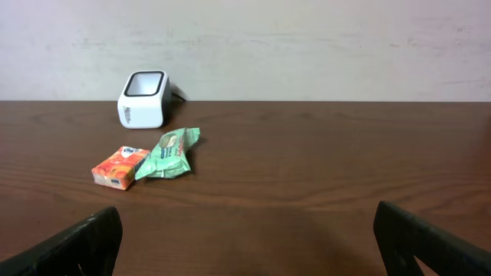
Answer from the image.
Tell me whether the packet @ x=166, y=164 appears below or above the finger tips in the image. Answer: above
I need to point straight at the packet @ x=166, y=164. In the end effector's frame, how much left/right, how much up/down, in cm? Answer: left 11.2 cm, down 11.2 cm
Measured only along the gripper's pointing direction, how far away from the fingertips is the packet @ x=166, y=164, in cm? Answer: 23.4 cm
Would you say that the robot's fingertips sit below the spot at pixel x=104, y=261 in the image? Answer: no
